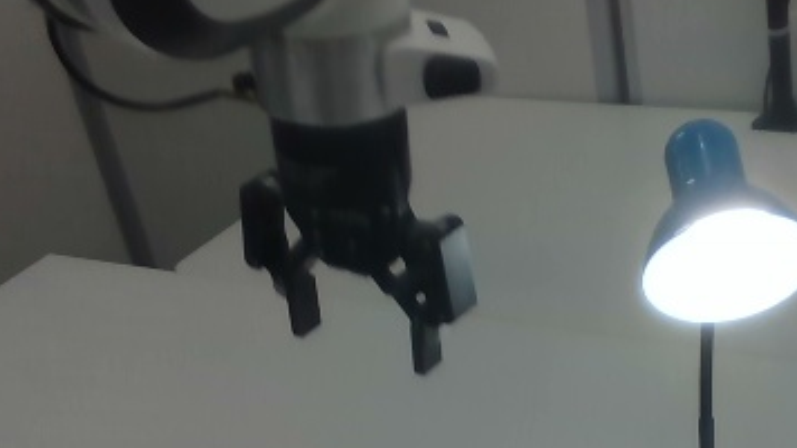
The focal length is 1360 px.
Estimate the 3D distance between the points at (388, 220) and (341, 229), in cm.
3.6
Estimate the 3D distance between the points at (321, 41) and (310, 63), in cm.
1.4
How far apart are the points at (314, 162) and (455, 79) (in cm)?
8.8
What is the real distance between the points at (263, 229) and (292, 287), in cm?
4.1
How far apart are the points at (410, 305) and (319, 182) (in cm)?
9.2
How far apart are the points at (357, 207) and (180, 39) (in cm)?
15.7
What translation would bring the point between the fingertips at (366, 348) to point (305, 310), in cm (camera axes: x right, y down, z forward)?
-3.9, -2.4, 0.6
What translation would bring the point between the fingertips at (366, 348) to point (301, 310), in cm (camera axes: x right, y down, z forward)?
-4.1, -2.4, 0.1
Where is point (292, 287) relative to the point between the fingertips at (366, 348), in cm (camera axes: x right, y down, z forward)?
-4.4, -3.7, -1.0
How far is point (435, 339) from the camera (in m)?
0.808
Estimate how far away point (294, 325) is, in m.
0.853
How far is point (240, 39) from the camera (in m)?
0.633
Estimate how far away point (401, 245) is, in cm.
77.6
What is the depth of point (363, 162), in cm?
73.7
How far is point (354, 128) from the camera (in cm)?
73.6
